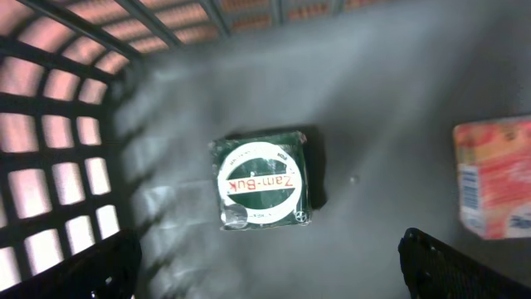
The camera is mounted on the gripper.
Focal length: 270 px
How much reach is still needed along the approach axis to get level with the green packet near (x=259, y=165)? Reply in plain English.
Measured along the approach axis, the fingertips are short of the green packet near (x=259, y=165) by 8.5 cm.
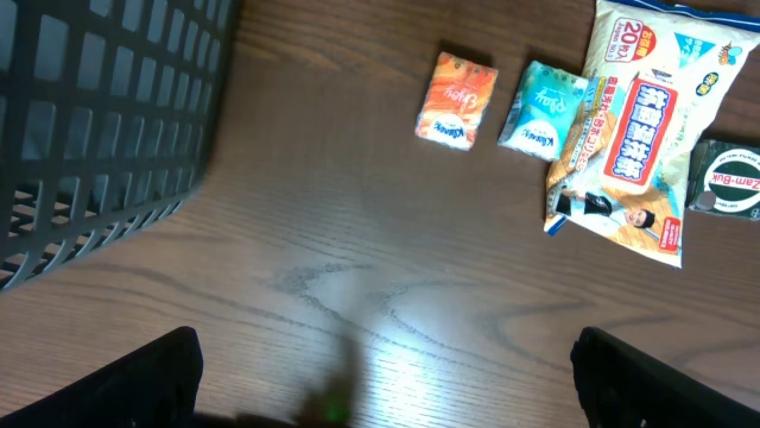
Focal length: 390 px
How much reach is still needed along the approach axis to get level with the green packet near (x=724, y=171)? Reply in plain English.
Measured along the approach axis, the fingertips are short of the green packet near (x=724, y=171) by 24.9 cm.
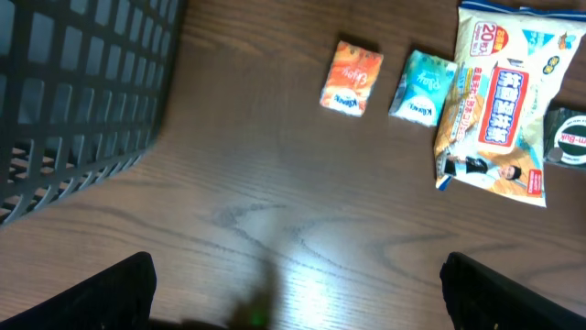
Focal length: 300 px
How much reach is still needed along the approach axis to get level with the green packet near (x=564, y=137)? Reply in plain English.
Measured along the approach axis, the fingertips are short of the green packet near (x=564, y=137) by 24.7 cm.
